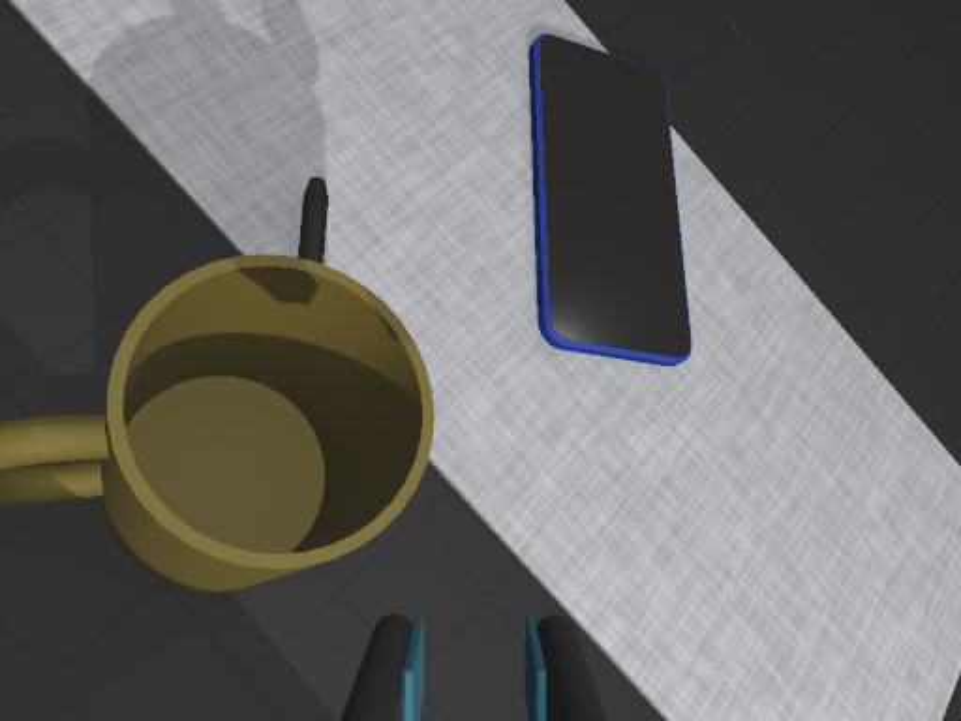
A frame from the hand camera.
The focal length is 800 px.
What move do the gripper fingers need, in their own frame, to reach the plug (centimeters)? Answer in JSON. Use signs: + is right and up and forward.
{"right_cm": -5.8, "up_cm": 9.6, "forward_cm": 16.0}
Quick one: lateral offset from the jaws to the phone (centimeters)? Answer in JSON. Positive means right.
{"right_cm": 5.7}
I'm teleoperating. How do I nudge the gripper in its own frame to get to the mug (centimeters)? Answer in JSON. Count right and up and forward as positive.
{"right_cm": -7.6, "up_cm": 2.4, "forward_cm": 13.4}
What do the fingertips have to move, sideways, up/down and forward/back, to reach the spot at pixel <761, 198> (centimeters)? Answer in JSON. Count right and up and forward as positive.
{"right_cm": 14.8, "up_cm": 12.8, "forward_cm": 28.6}
